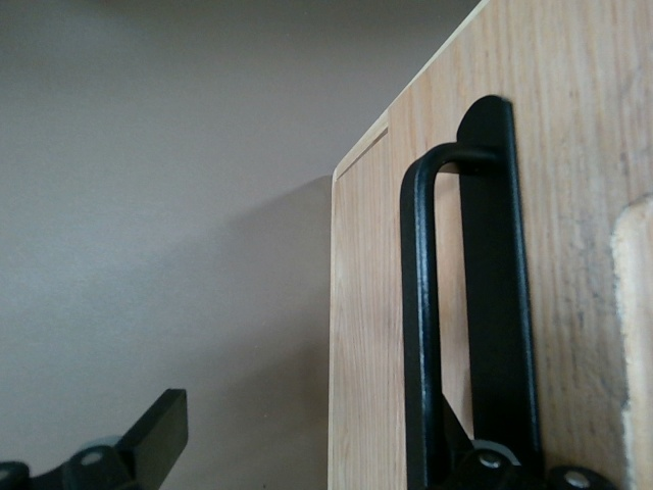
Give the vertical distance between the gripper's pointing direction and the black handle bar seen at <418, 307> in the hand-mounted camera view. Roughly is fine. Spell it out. up by four centimetres
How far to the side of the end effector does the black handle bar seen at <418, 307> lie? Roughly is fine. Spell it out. right by four centimetres
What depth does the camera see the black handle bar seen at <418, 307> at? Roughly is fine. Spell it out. eleven centimetres
